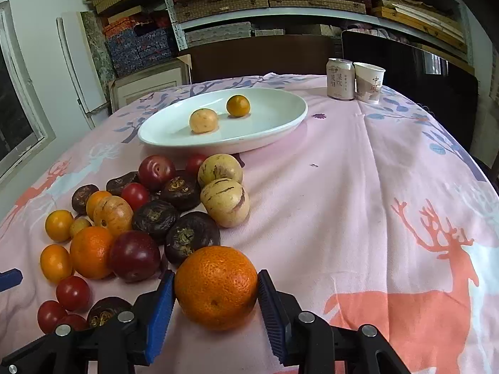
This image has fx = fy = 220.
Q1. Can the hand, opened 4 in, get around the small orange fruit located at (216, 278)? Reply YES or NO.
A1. YES

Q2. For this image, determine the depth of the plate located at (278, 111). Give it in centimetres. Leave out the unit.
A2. 31

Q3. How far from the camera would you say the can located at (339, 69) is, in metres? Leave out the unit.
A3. 0.31

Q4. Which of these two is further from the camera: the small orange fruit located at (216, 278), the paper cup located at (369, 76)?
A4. paper cup

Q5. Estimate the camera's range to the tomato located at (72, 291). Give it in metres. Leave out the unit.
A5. 0.14

